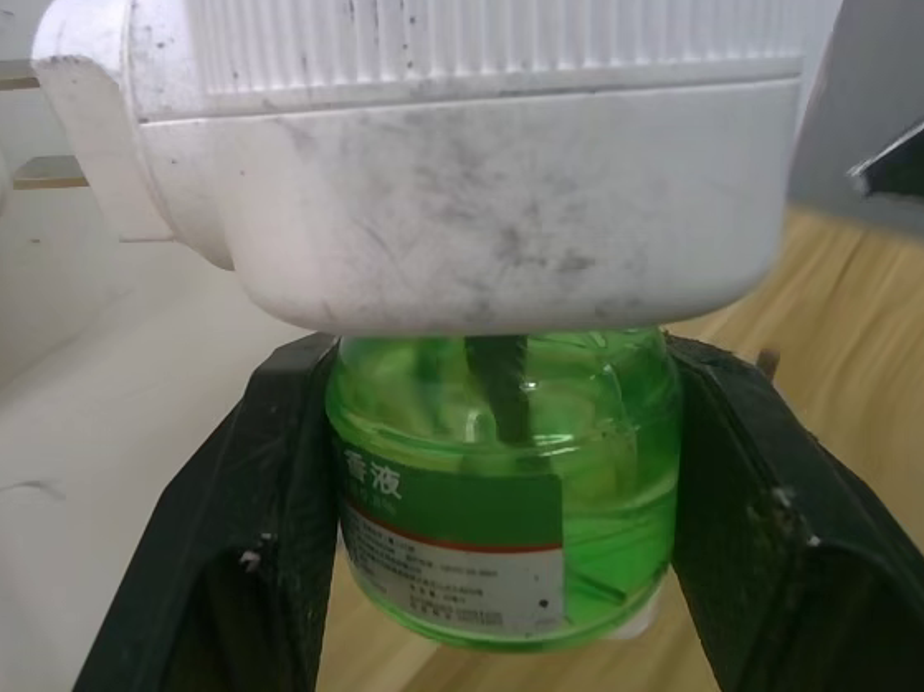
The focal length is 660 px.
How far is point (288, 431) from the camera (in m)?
0.07
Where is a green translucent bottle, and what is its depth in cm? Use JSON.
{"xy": [508, 464], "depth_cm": 6.3}
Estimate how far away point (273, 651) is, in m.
0.06
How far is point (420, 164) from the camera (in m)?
0.05
